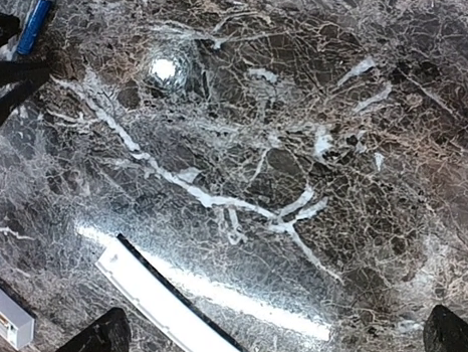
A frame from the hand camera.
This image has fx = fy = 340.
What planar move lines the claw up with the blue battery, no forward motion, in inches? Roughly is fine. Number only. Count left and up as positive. 7, 4
